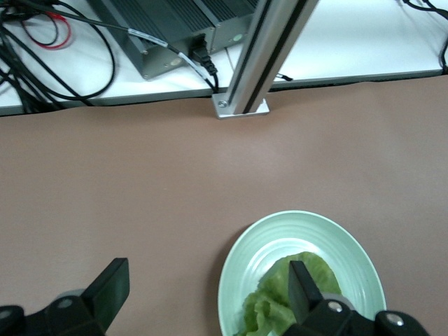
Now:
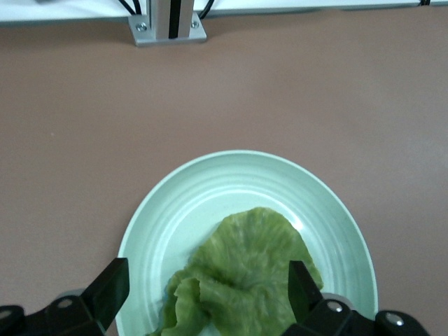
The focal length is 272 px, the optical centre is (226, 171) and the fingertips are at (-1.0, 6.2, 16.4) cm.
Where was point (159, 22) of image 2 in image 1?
[239, 103]
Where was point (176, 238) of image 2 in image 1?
[251, 271]
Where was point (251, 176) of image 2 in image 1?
[301, 226]
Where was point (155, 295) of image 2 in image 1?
[237, 308]
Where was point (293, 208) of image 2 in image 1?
[330, 253]
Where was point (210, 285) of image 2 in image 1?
[276, 306]
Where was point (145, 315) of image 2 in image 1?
[231, 321]
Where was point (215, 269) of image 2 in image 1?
[276, 294]
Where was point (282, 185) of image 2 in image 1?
[322, 235]
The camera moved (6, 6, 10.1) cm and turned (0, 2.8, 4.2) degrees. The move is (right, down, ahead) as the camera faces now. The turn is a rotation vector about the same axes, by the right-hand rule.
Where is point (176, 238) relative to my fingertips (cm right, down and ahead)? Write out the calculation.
Same point in image 1: (251, 271)
Lens distortion: small
With the camera's turn undone = (251, 271) rotated by (0, -2.8, -4.2) degrees = (245, 269)
Shift in x = 245 - 176 = 69 px
Pixels from centre = 245 - 226 = 19 px
Depth = (focal length · move right - pixels from centre · move ahead) / shift = (272 · 6 - 19 · 10.1) / 69 = (1632 - 191.9) / 69 = 1440.1 / 69 = 20.9 cm
Right of the camera = (x - centre x) · depth / focal length = (176 - 226) · 20.9 / 272 = -3.8 cm
Down from the camera = (y - centre y) · depth / focal length = (238 - 171) · 20.9 / 272 = 5.1 cm
Offset = (right, down, depth) - fingertips = (-3.8, 5.1, 20.9) - (-1.0, 6.2, 16.4) = (-2.8, -1.1, 4.5) cm
Between the fingers? no
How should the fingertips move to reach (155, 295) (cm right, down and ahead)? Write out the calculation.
Same point in image 1: (237, 308)
Lens distortion: small
With the camera's turn undone = (237, 308) rotated by (0, -2.8, -4.2) degrees = (234, 307)
Shift in x = 234 - 155 = 79 px
Pixels from centre = 234 - 226 = 8 px
Depth = (focal length · move right - pixels from centre · move ahead) / shift = (272 · 6 - 8 · 10.1) / 79 = (1632 - 80.8) / 79 = 1551.2 / 79 = 19.6 cm
Right of the camera = (x - centre x) · depth / focal length = (155 - 226) · 19.6 / 272 = -5.1 cm
Down from the camera = (y - centre y) · depth / focal length = (295 - 171) · 19.6 / 272 = 8.9 cm
Offset = (right, down, depth) - fingertips = (-5.1, 8.9, 19.6) - (-1.0, 6.2, 16.4) = (-4.1, 2.7, 3.2) cm
Between the fingers? no
